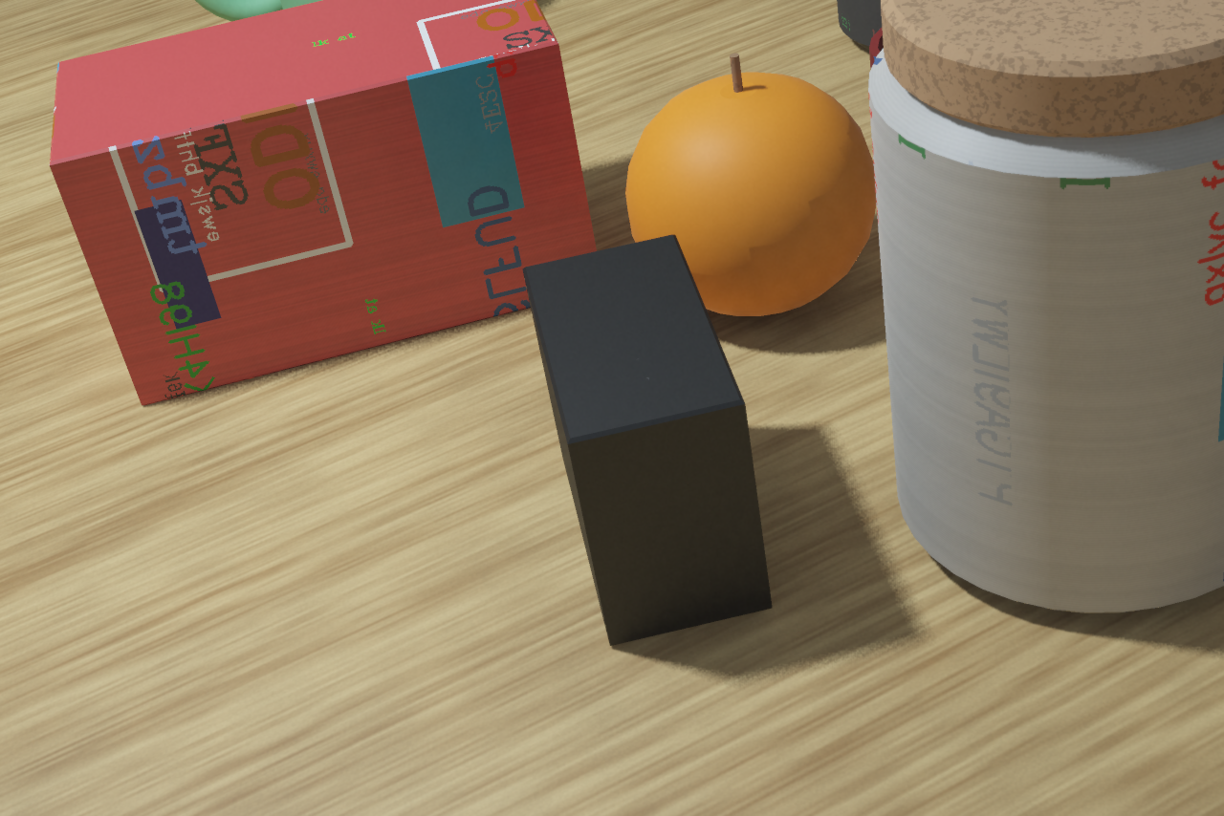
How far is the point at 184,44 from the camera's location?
1.662 ft

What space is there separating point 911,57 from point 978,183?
2.7 centimetres

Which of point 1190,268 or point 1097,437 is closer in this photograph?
point 1190,268

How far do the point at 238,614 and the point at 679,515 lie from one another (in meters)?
0.118

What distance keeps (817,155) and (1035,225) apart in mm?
139

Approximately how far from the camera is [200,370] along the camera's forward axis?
1.641 feet

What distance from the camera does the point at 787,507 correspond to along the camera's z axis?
1.393 ft

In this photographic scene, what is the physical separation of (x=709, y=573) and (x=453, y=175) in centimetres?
15.4

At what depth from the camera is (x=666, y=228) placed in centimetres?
46.3

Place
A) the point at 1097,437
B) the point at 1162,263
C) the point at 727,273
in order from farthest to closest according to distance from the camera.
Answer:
the point at 727,273, the point at 1097,437, the point at 1162,263

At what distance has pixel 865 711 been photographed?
1.207 ft

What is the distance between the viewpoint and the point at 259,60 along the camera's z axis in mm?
489

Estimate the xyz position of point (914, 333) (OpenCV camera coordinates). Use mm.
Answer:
(62, -15, 360)

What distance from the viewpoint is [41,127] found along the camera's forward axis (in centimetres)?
67.0

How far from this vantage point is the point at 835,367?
46.8 centimetres

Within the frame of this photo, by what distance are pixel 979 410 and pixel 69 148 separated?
0.251 meters

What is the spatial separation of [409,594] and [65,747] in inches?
3.34

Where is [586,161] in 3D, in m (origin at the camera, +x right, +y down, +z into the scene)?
(-0.008, -0.081, 0.581)

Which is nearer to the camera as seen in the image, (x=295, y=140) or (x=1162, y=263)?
(x=1162, y=263)

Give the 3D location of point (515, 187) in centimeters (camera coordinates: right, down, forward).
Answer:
(-2.7, -6.2, 49.1)

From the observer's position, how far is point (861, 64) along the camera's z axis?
608 mm

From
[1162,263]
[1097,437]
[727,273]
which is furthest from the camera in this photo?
[727,273]

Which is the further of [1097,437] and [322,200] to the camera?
[322,200]
